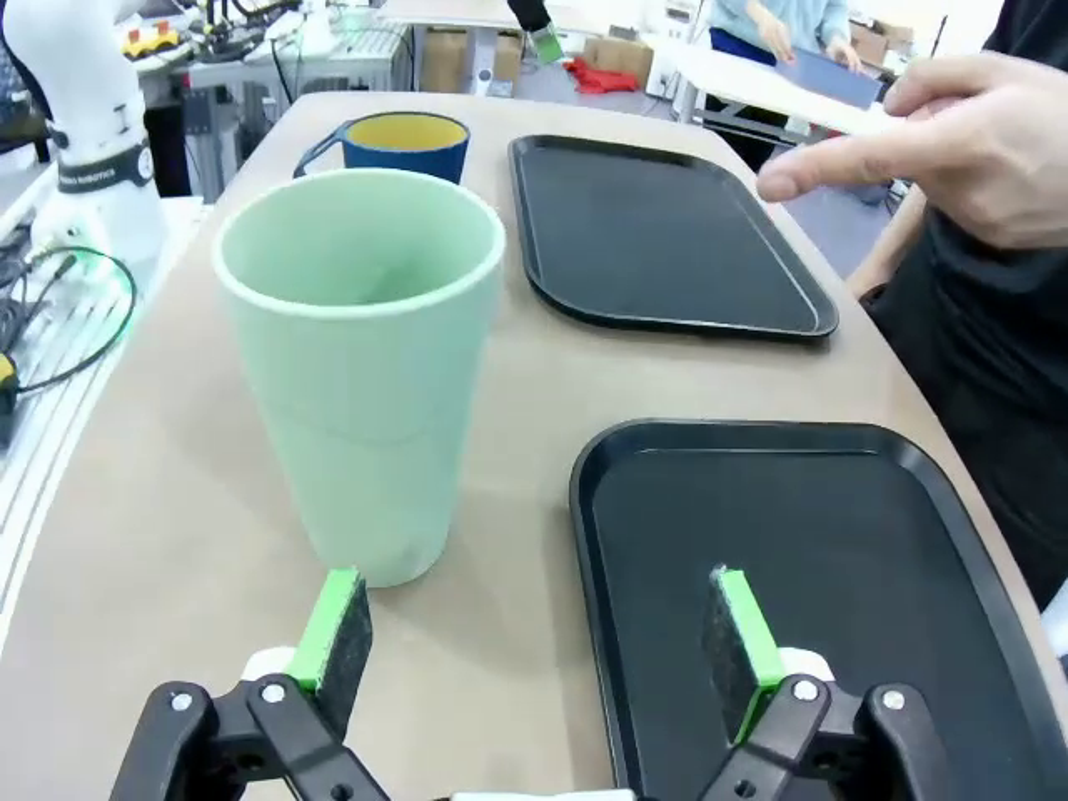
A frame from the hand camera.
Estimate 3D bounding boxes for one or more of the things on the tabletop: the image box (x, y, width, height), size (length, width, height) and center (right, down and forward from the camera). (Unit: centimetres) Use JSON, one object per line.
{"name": "light green cup", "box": [214, 169, 290, 418], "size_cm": [8.8, 8.4, 16.1], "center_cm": [-6.2, 0.6, 22.5]}

